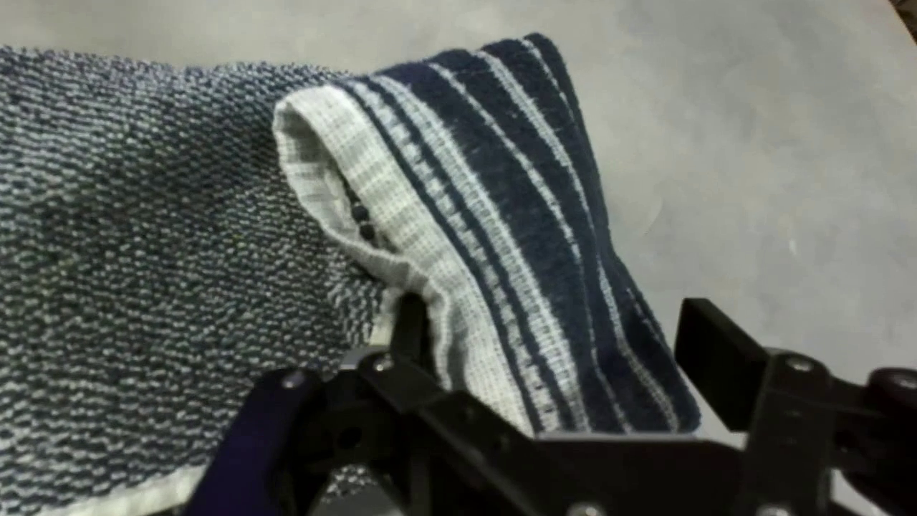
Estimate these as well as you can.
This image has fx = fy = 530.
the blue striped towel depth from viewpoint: 147 millimetres
